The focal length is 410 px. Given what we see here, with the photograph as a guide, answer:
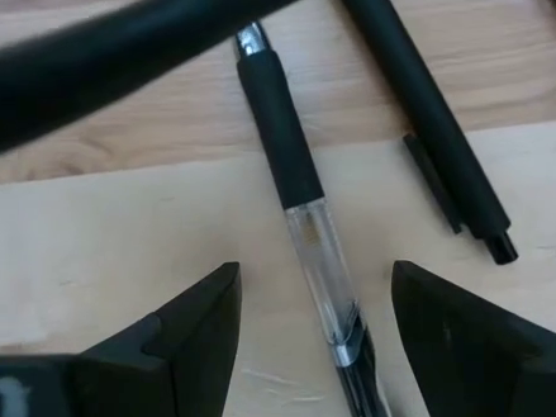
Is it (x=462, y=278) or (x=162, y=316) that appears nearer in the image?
(x=162, y=316)

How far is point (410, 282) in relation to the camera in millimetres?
92

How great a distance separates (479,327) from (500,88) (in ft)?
0.25

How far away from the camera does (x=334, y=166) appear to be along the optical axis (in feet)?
0.38

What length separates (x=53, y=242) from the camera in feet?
0.38

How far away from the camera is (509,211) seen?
0.383ft

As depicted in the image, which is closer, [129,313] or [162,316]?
[162,316]

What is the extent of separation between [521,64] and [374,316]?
0.08 meters

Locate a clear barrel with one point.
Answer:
[307,218]

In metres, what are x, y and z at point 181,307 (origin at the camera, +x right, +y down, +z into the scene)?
(-0.018, 0.019, 0.077)

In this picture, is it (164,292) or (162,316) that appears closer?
(162,316)

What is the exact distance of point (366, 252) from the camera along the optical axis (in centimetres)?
11.7

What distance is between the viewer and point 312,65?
111 millimetres

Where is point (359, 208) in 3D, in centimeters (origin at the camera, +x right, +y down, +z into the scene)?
(2.3, 0.0, 11.6)

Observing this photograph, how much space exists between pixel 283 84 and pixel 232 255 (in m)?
0.05

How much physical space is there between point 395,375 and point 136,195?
0.303 ft

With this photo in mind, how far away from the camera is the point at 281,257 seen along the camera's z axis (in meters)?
0.12

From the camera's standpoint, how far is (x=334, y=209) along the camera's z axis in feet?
0.38
